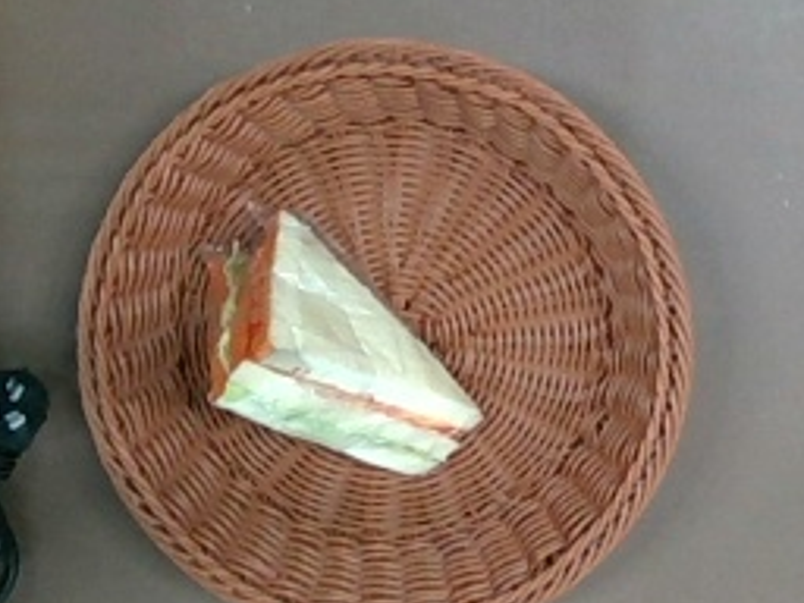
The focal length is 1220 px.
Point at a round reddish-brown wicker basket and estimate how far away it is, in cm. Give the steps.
Position in the image: (504, 224)
Edges: (80, 342), (692, 342)
Size in the image = 692 - 80 = 612 px
Real size ≈ 29.0 cm
Distance from the camera = focal length · real size / size in the image = 1220 · 29.0 / 612 = 57.8 cm
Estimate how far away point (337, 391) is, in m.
0.533
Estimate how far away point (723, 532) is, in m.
0.651
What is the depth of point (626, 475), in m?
0.595
